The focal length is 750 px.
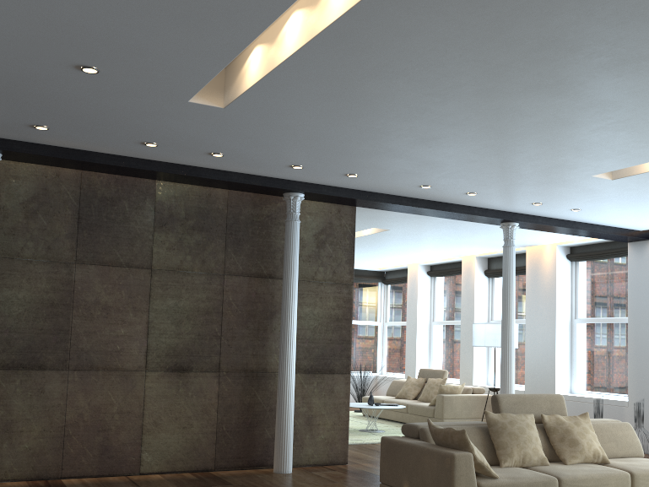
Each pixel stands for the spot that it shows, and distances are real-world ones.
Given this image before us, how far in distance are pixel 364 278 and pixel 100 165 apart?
400 inches

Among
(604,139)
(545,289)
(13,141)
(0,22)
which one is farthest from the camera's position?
(545,289)

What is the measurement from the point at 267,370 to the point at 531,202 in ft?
11.5

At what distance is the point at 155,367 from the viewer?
7369 mm

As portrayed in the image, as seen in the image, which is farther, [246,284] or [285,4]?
[246,284]

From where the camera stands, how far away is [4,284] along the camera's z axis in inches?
269

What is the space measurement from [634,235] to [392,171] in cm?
452

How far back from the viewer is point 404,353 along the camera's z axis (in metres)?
15.9

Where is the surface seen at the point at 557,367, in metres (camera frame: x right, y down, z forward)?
(3.63, 1.93, 11.51)

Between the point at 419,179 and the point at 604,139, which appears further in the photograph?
the point at 419,179

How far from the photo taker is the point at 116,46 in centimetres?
441

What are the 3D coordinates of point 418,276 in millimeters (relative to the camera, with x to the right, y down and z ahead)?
(1907, 671, 15163)

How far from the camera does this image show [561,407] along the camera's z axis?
260 inches

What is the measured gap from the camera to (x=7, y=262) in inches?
271

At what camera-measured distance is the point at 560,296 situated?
11681mm

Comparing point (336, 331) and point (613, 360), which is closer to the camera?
point (336, 331)

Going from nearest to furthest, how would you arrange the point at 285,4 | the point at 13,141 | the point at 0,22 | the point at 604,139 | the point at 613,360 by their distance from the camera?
the point at 285,4 → the point at 0,22 → the point at 604,139 → the point at 13,141 → the point at 613,360

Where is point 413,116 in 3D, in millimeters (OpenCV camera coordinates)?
(652, -925, 5470)

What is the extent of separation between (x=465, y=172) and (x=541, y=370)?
575 centimetres

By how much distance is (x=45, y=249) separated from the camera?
7034 millimetres

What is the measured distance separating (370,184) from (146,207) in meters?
2.28

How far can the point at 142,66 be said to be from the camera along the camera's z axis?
185 inches

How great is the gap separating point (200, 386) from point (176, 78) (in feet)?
12.0
